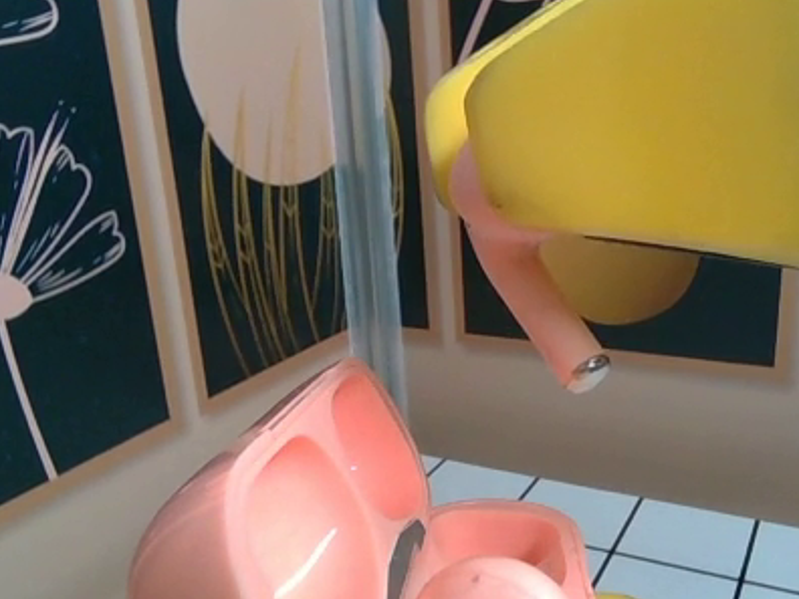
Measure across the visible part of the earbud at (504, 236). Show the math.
Physical span ≈ 2.9 cm
Edge pixels: (457, 157), (592, 384)
Span in pixels = √((592 - 457)² + (384 - 157)²) = 264 px
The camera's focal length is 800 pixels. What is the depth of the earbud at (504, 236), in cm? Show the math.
Distance = focal length · physical span / span in pixels = 800 · 2.9 / 264 = 8.8 cm
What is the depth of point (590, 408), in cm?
79.6
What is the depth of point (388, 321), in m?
0.858
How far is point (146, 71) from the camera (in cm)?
58.6
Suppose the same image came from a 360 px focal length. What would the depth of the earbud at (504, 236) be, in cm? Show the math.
Distance = focal length · physical span / span in pixels = 360 · 2.9 / 264 = 4.0 cm
